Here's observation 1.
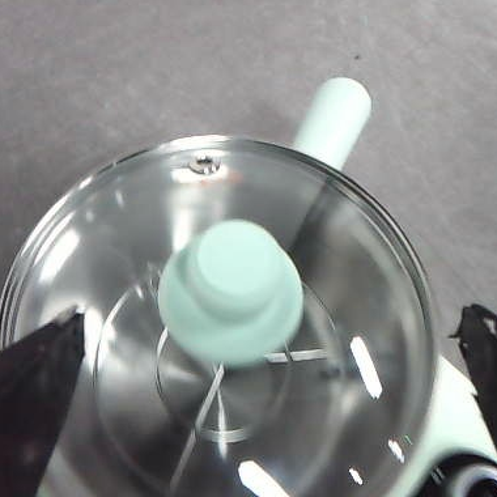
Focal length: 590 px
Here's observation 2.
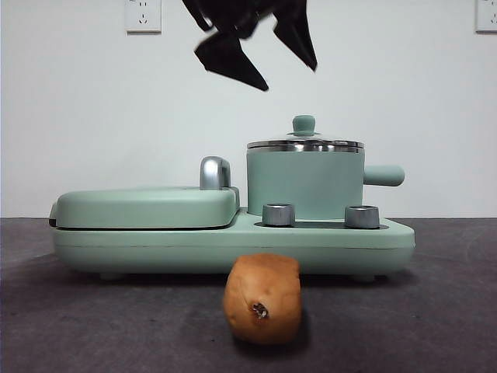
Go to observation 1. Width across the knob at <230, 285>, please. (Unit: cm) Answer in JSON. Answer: {"estimate_cm": 4.7}
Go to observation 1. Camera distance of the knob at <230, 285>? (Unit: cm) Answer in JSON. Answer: {"estimate_cm": 18.5}
